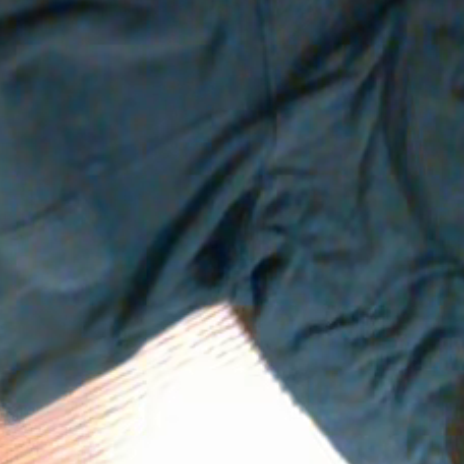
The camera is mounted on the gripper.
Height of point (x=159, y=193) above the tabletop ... 0.0 in
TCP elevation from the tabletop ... 5.1 in
